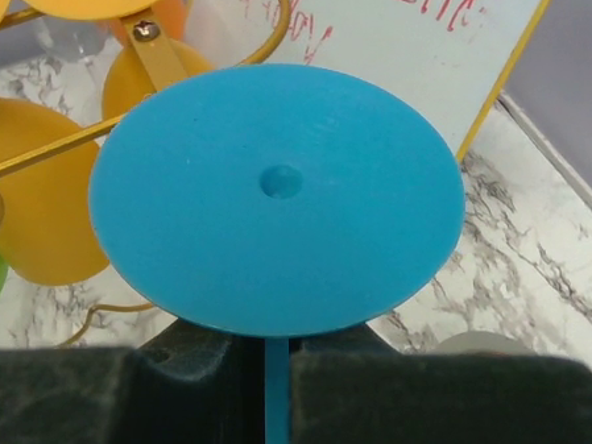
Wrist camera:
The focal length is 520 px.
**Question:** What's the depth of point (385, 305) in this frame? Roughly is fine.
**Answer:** The distance from the camera to point (385, 305) is 9 centimetres.

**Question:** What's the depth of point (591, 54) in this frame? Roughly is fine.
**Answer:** The distance from the camera to point (591, 54) is 47 centimetres.

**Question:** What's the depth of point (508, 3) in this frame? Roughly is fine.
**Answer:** The distance from the camera to point (508, 3) is 39 centimetres.

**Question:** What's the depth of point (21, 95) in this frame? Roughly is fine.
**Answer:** The distance from the camera to point (21, 95) is 63 centimetres.

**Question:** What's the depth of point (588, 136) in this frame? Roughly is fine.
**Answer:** The distance from the camera to point (588, 136) is 51 centimetres.

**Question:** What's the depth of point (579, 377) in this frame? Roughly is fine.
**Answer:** The distance from the camera to point (579, 377) is 3 centimetres.

